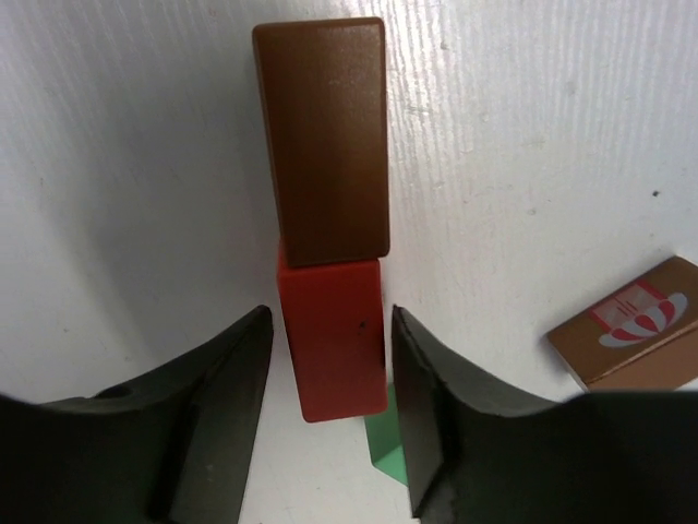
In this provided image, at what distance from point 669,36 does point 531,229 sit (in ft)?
0.228

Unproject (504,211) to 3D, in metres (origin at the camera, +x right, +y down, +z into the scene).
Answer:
(0.055, -0.020, 0.150)

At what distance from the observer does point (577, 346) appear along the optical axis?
6.53 inches

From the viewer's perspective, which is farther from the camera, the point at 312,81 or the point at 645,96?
the point at 645,96

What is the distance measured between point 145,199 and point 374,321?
0.267 feet

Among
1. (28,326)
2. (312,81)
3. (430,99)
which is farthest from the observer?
(28,326)

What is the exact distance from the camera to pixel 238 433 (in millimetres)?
103

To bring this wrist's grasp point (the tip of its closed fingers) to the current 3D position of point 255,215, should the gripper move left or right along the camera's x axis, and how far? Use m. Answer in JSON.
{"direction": "left", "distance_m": 0.024}

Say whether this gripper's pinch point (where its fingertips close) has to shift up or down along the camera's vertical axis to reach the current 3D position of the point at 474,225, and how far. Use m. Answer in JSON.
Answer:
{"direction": "up", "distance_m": 0.032}

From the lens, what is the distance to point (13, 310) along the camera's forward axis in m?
0.147

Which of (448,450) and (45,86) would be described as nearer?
(448,450)

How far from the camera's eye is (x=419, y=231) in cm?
15.0

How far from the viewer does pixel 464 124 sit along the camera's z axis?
0.134 metres

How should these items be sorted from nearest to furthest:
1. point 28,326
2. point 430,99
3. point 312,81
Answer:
1. point 312,81
2. point 430,99
3. point 28,326

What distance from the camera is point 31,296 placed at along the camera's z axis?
0.145 m

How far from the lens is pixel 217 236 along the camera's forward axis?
142mm

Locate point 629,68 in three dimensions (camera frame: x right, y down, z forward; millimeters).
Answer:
(88, -62, 132)

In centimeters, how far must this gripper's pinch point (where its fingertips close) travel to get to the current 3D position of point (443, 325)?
4.9

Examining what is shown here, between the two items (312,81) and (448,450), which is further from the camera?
(312,81)

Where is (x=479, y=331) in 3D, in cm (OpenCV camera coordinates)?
(5.3, 2.6, 17.4)

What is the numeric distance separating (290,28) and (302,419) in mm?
151

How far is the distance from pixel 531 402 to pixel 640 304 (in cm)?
12.3

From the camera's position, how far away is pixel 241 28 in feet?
0.379

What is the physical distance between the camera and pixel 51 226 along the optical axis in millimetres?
135

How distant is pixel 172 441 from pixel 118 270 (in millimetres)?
98

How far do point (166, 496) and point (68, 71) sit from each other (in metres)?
0.113

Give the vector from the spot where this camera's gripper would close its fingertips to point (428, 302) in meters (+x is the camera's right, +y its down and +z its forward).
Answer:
(0.037, -0.003, 0.015)
